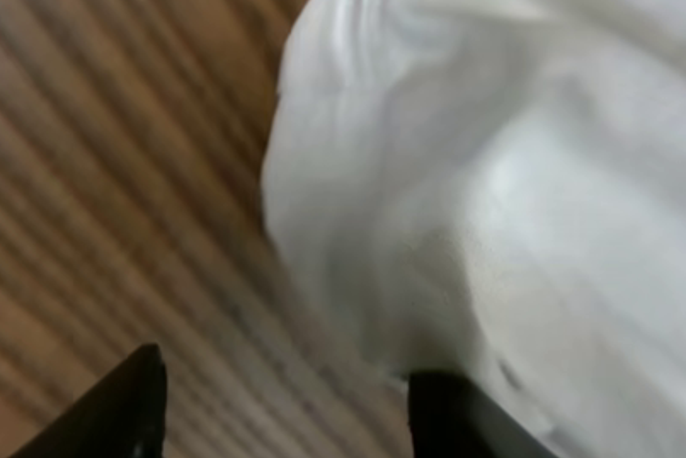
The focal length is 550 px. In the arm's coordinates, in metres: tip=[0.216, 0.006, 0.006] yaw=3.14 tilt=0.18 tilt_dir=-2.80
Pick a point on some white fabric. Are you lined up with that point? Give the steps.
White fabric: pixel (550, 166)
Spot straight below the gripper: (271, 303)
Error right in the picture ≈ 0.056 m
Error up in the picture ≈ 0.027 m
Picture right, in the arm's axes = (cos(yaw), sin(yaw)) = (cos(3.14), sin(3.14)) = (-1.000, 0.002)
Picture up, in the arm's axes = (-sin(yaw), cos(yaw)) = (-0.002, -1.000)
Move = error right · picture right + error up · picture up = 0.056 · (-1.000, 0.002) + 0.027 · (-0.002, -1.000) = (-0.056, -0.027) m
New position = tip + move = (0.216, 0.006) + (-0.056, -0.027) = (0.160, -0.021) m
Distance to move = √((-0.056)² + (-0.027)²) = 0.062 m
Lined up (within 0.02 m)? 0.062 ≥ 0.02, so no
